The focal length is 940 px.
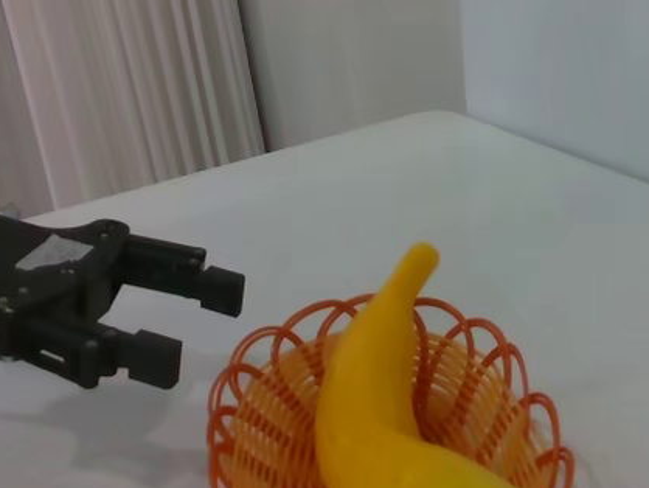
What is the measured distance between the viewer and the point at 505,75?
744mm

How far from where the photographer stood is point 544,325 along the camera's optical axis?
463mm

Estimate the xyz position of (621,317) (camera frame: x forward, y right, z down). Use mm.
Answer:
(461, 146, 36)

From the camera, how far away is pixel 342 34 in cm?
142.9

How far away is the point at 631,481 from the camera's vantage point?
35.3cm

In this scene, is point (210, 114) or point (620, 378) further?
point (210, 114)

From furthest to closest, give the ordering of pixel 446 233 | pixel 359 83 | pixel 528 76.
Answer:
pixel 359 83, pixel 528 76, pixel 446 233

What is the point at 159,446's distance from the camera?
41.8cm

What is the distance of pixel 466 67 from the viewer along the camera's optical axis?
2.617 ft

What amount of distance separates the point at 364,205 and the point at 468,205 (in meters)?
0.072

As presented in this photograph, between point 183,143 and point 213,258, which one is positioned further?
point 183,143

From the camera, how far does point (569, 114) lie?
0.678 m

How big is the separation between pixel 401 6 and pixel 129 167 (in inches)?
31.20

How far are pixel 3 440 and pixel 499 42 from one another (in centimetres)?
48.2

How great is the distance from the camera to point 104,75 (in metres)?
1.750

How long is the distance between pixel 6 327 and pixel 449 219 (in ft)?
1.055

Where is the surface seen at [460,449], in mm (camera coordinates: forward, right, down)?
(372, 53, 80)
